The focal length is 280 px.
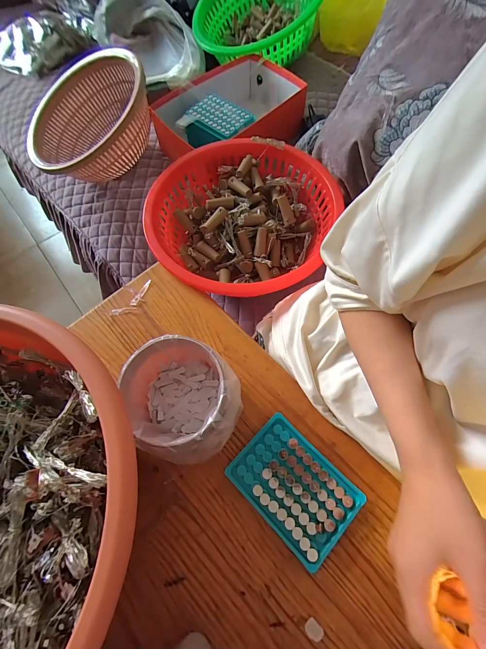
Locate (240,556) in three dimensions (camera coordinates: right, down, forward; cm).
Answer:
(-0.2, 25.1, 30.7)

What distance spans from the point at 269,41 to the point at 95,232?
0.579m

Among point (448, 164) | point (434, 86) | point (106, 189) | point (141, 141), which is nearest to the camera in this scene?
point (448, 164)

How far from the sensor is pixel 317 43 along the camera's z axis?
838 millimetres

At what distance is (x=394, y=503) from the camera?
32.0 centimetres

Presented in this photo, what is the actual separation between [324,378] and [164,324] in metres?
0.235

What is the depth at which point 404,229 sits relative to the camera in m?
0.198

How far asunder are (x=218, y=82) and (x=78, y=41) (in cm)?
53.6

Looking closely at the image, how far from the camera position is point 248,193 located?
52.5cm

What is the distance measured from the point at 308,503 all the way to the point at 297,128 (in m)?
0.763

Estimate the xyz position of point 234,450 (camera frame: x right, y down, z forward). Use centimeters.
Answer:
(-1.1, 15.5, 35.0)

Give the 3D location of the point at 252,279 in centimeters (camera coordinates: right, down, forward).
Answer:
(1.7, -8.3, 52.6)

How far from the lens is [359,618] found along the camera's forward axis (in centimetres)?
28.4

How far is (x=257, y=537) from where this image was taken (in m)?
0.313

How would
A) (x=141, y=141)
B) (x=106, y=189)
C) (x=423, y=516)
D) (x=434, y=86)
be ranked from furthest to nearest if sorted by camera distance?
(x=106, y=189)
(x=141, y=141)
(x=434, y=86)
(x=423, y=516)

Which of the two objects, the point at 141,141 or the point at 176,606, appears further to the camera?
the point at 141,141

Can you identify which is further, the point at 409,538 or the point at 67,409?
the point at 67,409

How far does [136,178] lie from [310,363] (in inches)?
22.35

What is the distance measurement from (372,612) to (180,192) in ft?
2.127

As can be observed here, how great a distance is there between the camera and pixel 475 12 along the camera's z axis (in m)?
0.408

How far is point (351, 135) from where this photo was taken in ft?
1.538

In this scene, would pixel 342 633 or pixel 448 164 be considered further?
pixel 342 633

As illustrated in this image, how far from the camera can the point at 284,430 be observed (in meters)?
0.348
